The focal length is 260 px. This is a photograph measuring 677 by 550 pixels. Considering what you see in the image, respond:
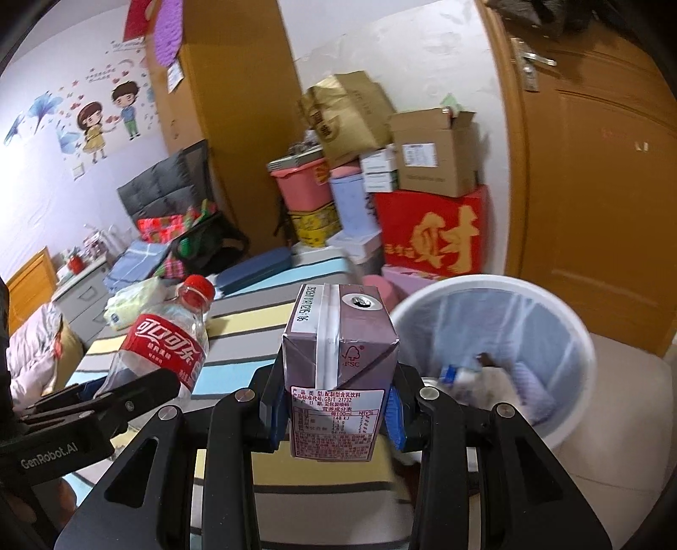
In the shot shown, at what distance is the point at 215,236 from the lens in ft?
2.86

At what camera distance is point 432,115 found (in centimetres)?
58.6

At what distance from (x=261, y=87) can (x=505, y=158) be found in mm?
1010

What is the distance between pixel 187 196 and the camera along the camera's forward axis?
0.77 m

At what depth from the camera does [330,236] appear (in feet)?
3.71

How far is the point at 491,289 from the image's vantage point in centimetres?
29.1

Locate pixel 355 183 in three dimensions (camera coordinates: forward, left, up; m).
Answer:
(0.922, -0.065, 0.337)

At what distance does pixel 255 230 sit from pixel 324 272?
31.35 inches

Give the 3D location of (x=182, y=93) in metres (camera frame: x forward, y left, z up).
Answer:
(0.765, 0.662, 0.784)

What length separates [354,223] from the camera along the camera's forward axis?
1.03m

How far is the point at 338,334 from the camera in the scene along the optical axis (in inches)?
3.02

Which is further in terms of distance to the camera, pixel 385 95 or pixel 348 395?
pixel 385 95

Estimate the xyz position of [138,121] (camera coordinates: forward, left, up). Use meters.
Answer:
(1.071, 1.260, 0.989)

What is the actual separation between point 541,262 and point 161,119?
2.04 meters

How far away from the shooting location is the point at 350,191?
0.95m

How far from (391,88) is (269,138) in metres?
0.56

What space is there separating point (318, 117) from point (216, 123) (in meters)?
0.42

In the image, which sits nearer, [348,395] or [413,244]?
[348,395]

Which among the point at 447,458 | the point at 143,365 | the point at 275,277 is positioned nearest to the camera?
the point at 447,458

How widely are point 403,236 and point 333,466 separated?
849 millimetres

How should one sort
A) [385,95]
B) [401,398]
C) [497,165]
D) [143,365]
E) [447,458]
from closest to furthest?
1. [447,458]
2. [401,398]
3. [143,365]
4. [497,165]
5. [385,95]

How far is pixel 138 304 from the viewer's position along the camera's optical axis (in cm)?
38.3

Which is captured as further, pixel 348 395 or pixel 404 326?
pixel 404 326
